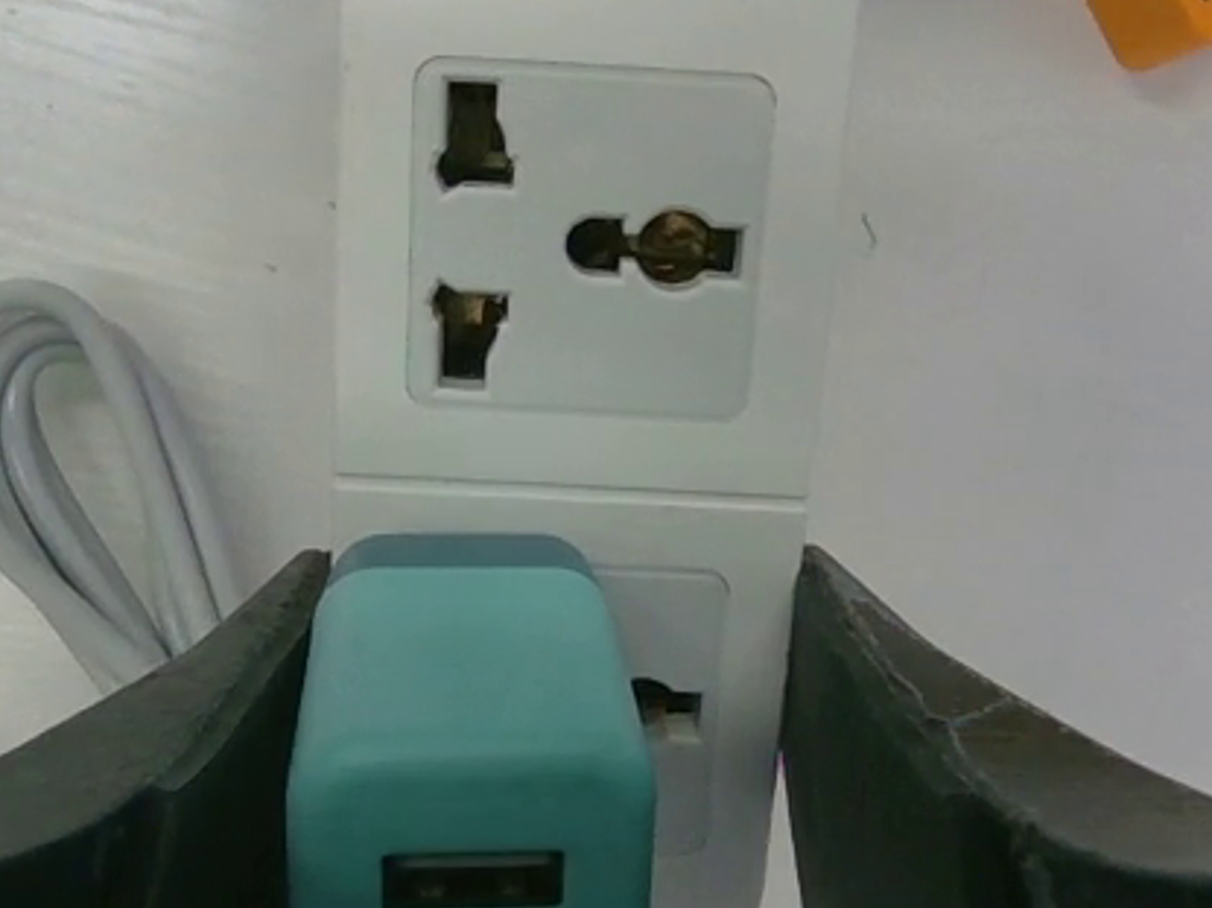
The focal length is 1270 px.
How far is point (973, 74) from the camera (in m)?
0.336
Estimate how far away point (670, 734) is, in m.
0.133
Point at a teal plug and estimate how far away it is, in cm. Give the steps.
Position in the image: (474, 789)
Opposite edges: (287, 830), (652, 830)
Size in pixels = 652 − 287 = 365 px
Physical size ≈ 2.6 cm
Distance = focal length × physical size / size in pixels = 1270 × 2.6 / 365 = 9.0 cm
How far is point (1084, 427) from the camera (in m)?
0.349
